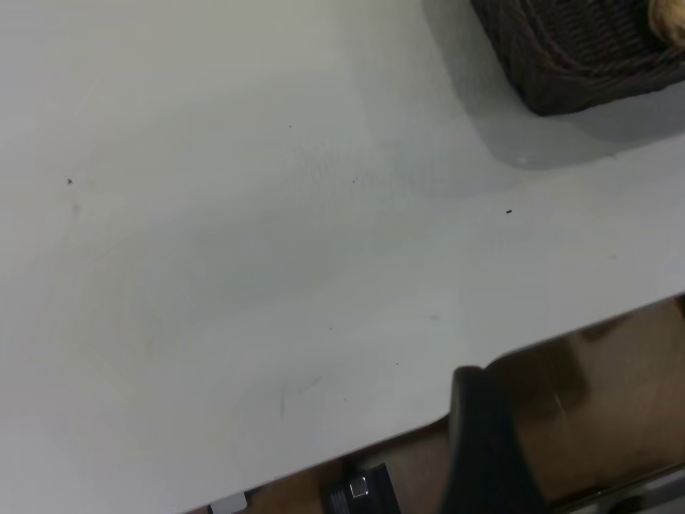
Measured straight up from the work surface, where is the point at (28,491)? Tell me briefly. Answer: Measured up from the work surface, the point at (28,491) is at 0.0 cm.
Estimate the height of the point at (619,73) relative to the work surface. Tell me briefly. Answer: Relative to the work surface, the height of the point at (619,73) is 8.4 cm.
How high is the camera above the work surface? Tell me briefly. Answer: The lens's height over the work surface is 41.4 cm.
